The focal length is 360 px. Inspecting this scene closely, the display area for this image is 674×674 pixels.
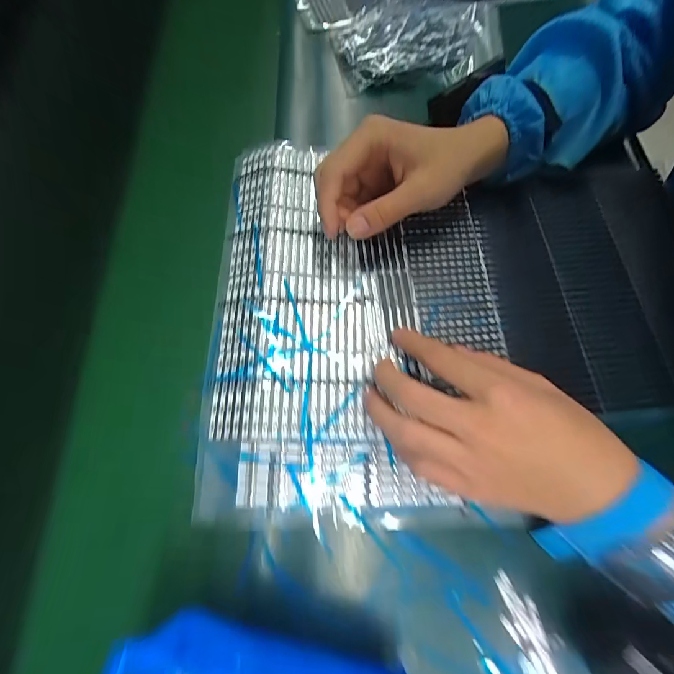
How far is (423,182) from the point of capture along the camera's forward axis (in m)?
0.255

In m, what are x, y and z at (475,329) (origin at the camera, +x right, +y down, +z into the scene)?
(0.108, -0.006, 0.278)

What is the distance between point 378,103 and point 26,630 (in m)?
0.700

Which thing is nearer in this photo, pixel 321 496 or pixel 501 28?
pixel 321 496

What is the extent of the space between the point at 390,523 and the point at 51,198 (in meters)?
0.805

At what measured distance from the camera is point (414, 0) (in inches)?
15.80

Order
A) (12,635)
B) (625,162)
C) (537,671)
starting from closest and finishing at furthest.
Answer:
(537,671) → (625,162) → (12,635)

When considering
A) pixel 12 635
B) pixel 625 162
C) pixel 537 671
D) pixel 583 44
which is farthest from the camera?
pixel 12 635

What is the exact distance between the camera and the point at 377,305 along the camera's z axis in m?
0.280

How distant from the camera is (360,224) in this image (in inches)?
10.31

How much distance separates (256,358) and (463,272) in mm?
180

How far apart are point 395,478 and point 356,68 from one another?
1.278 feet

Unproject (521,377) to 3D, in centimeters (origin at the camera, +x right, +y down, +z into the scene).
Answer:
(11.4, 2.5, 22.2)

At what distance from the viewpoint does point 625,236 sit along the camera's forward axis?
326 mm

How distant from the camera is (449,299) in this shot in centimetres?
28.5

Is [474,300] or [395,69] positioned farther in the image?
[395,69]

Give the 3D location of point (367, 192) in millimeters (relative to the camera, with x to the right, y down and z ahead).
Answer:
(24, -114, 282)

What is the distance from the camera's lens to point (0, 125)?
0.577m

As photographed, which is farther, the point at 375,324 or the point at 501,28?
the point at 501,28

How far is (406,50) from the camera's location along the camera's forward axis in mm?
366

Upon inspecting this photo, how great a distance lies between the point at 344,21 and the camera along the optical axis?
0.391 metres

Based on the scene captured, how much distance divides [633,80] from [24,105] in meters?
0.829

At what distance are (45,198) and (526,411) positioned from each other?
84.6cm
